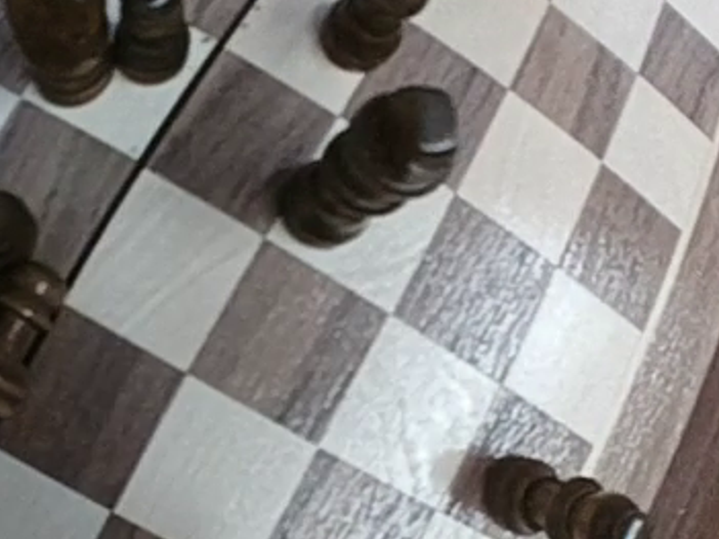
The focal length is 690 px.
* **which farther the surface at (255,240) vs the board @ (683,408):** The board @ (683,408).
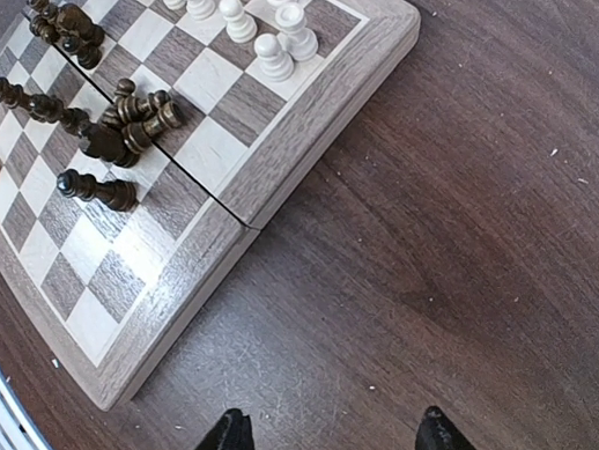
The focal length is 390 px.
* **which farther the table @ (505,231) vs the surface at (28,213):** The surface at (28,213).
